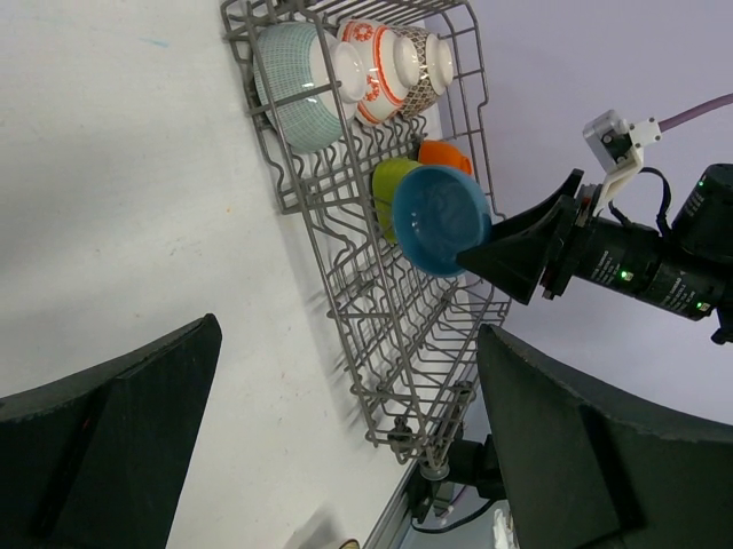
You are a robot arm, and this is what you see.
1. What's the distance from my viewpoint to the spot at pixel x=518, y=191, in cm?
It's about 76 cm away.
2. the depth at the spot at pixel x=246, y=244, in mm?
The spot at pixel x=246, y=244 sits about 362 mm away.
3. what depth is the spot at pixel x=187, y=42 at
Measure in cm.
Around 32 cm.
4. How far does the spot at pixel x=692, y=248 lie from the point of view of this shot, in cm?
Around 33 cm.
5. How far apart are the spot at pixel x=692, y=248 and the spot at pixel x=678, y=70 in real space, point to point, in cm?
43 cm
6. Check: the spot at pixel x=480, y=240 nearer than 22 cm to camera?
no
